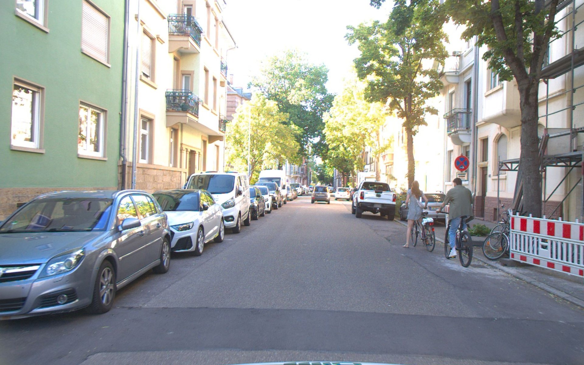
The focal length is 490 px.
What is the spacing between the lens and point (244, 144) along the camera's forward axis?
56513 mm

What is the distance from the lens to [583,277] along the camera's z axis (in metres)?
9.18

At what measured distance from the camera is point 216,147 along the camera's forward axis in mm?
34826

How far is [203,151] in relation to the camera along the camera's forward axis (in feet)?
101

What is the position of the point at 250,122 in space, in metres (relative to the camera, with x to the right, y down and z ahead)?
(-5.05, -5.90, 53.67)

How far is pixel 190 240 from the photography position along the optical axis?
10410mm

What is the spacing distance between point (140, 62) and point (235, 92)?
61.1m

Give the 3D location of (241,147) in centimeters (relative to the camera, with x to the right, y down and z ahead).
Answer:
(-638, -345, 5638)

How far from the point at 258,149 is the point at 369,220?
31.8 metres

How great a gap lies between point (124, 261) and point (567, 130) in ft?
39.9

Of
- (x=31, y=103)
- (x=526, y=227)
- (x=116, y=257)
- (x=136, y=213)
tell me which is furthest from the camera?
(x=31, y=103)

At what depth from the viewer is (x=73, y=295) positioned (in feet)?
17.3

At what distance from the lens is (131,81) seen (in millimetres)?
18309

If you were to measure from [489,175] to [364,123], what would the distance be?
679 inches

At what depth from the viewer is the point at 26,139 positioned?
41.0ft

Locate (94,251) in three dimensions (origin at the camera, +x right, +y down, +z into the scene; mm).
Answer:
(-2347, 794, 5706)

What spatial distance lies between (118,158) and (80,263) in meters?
12.6

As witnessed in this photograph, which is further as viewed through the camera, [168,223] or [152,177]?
[152,177]

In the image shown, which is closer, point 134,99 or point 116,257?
point 116,257

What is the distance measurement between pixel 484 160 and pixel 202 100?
14.5m

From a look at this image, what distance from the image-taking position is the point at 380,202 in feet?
79.0

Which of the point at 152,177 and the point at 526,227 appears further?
the point at 152,177

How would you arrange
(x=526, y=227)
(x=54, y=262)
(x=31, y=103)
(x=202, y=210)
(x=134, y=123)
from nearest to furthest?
(x=54, y=262)
(x=526, y=227)
(x=202, y=210)
(x=31, y=103)
(x=134, y=123)
